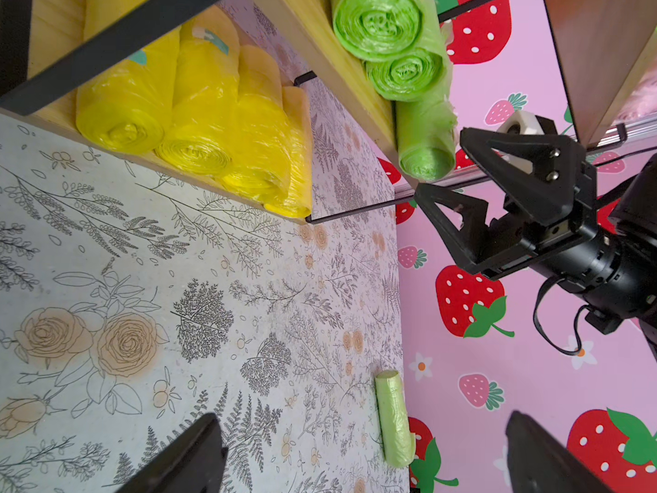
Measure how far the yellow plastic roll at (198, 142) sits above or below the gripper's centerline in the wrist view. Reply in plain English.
I'd say 5.1 centimetres up.
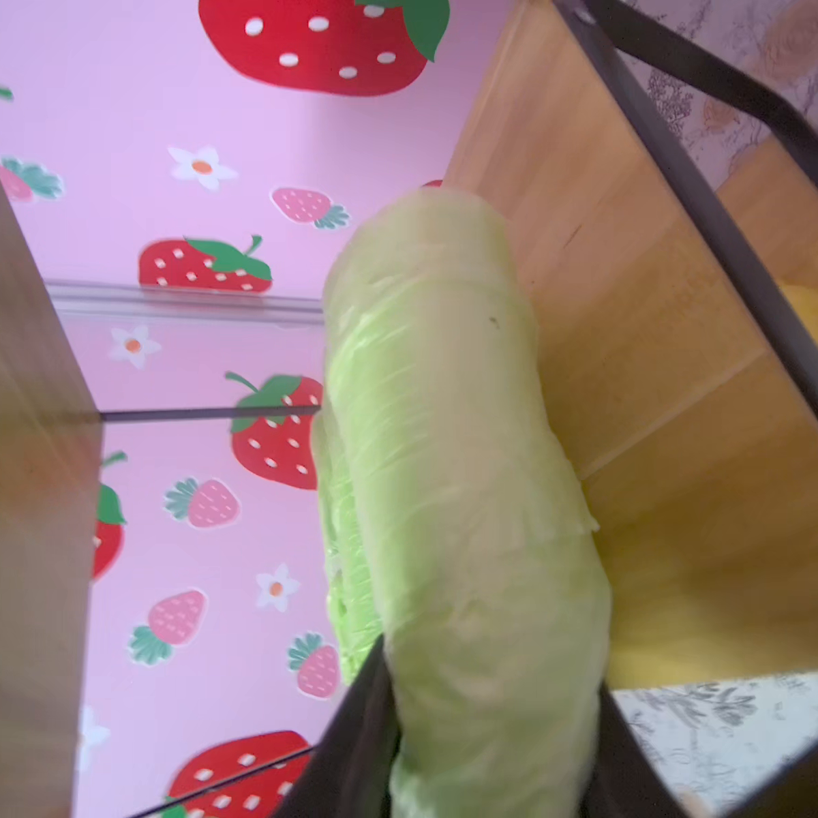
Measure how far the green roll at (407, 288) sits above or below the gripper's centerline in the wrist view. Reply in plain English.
I'd say 6.5 centimetres up.
